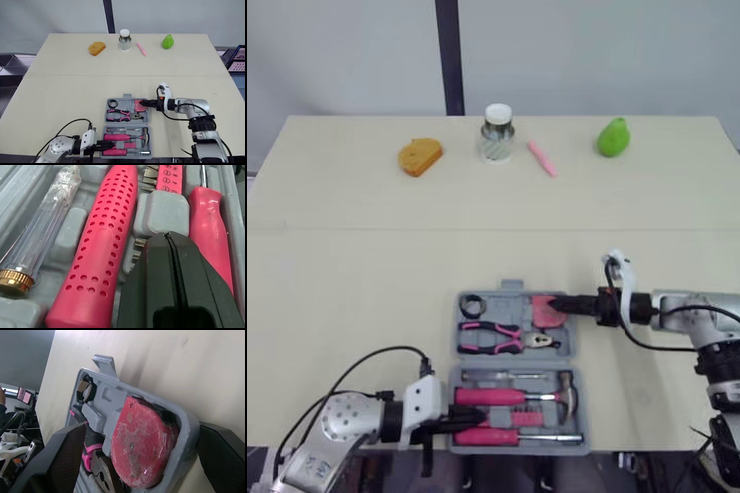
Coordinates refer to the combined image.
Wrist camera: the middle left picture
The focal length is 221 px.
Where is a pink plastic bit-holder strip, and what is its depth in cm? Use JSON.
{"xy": [168, 170], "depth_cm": 13.8}
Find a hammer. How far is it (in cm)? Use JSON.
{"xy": [105, 238], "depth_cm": 9.3}
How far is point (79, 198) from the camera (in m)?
0.114
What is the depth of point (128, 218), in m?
0.108
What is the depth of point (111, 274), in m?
0.089
